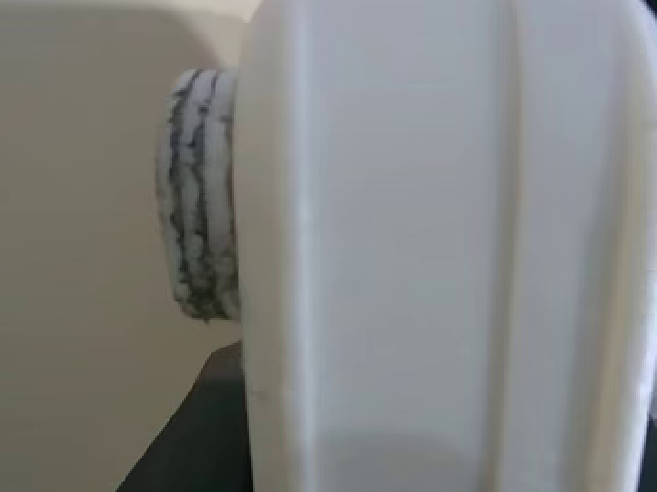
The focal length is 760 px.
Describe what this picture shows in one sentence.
A large, smooth white object fills most of a blurry close-up, with a round whitish piece with dark, rough streaks sticking out at its left against a beige background.
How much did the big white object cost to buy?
Can't tell from the photo.
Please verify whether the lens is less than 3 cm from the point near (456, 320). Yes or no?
No.
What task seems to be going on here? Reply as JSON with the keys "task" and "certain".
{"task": "unclear, the view is mostly blocked by a close white object", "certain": false}
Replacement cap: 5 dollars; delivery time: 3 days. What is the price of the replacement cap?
The replacement cap costs 5 dollars.
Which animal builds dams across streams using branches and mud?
The beaver.
